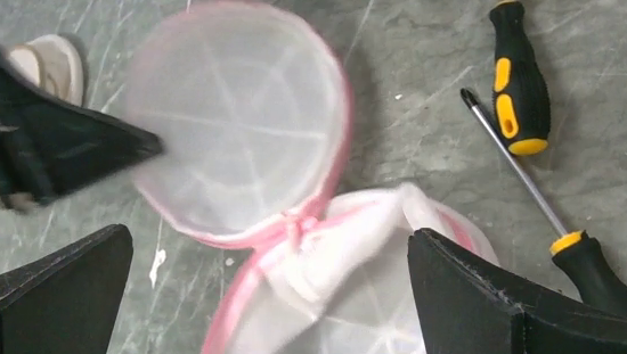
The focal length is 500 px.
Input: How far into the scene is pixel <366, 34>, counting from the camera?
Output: Approximately 332 millimetres.
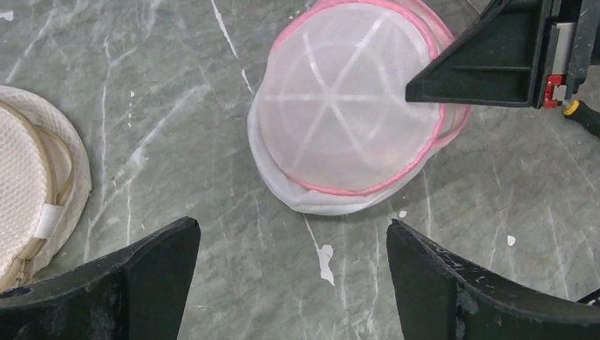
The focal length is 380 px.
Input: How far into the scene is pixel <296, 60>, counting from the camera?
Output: Approximately 293 millimetres.
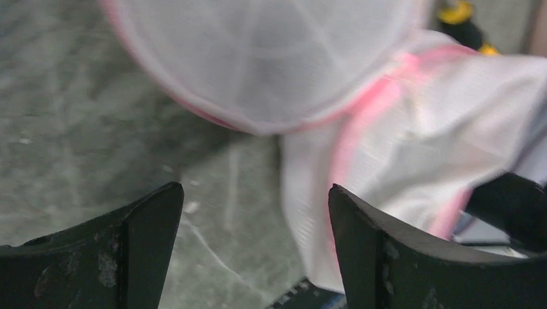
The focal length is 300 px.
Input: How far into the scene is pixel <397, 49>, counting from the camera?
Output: Approximately 154 millimetres.
